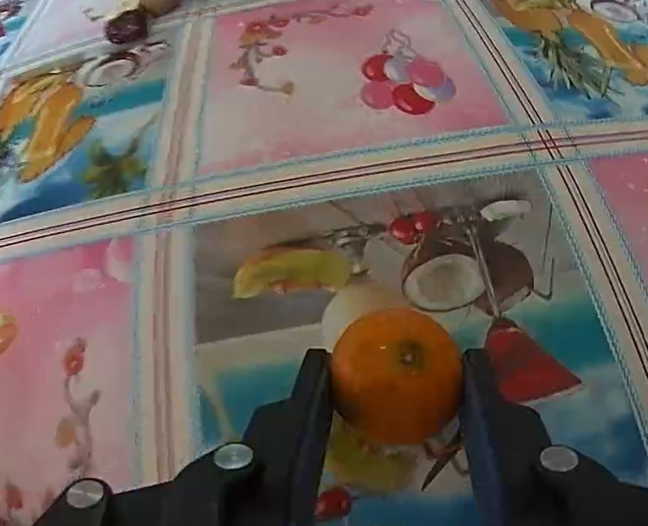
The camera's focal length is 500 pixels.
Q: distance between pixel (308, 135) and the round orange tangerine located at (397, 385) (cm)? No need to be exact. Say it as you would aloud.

eleven centimetres

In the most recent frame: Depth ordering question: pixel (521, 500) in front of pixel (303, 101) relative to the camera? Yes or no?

yes

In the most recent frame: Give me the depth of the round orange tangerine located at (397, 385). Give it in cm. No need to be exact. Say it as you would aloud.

eleven centimetres

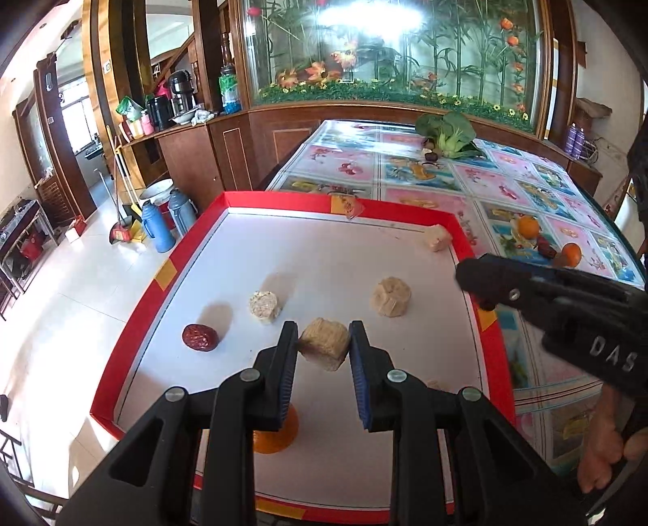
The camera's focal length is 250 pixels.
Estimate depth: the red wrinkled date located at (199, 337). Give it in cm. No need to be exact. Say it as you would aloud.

fourteen centimetres

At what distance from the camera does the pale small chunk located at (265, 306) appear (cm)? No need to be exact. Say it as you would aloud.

sixteen centimetres

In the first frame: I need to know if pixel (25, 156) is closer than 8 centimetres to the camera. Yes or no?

no

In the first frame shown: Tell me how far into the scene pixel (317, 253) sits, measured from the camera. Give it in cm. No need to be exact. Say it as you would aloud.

fifteen centimetres

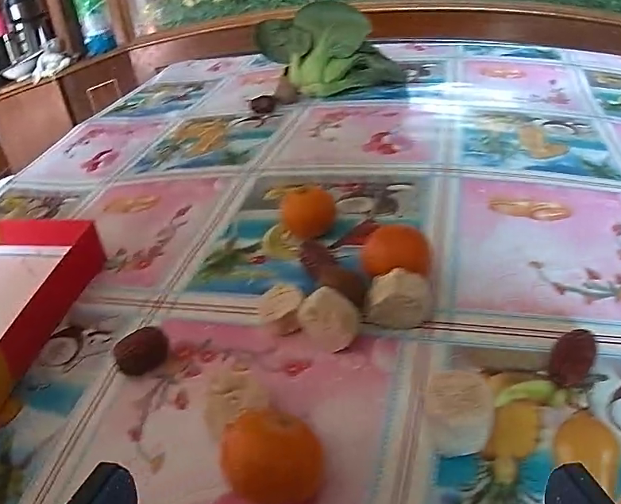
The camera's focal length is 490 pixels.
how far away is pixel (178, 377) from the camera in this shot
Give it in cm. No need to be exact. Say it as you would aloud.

twenty-one centimetres

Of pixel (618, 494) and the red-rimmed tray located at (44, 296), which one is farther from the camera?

the red-rimmed tray located at (44, 296)

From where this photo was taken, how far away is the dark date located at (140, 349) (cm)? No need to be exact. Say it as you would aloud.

twenty-one centimetres

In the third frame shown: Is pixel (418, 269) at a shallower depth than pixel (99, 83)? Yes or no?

yes

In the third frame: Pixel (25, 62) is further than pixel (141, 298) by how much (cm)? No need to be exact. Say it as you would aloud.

one hundred six centimetres

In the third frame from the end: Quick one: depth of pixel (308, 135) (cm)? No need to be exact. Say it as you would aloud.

eighteen centimetres

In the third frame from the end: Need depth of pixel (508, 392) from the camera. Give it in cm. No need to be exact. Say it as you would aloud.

twelve centimetres

